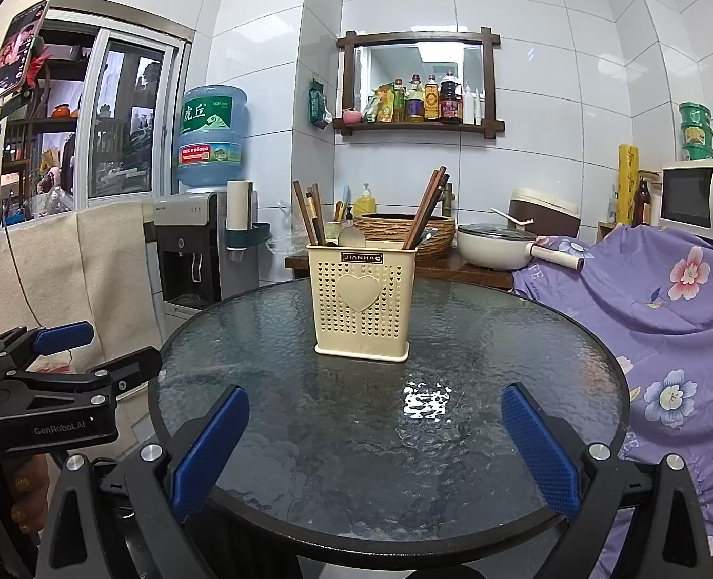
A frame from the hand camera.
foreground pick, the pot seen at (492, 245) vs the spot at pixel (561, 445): the spot at pixel (561, 445)
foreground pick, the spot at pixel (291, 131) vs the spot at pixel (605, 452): the spot at pixel (605, 452)
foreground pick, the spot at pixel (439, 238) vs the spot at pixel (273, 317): the spot at pixel (273, 317)
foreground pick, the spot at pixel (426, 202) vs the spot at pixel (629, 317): the spot at pixel (426, 202)
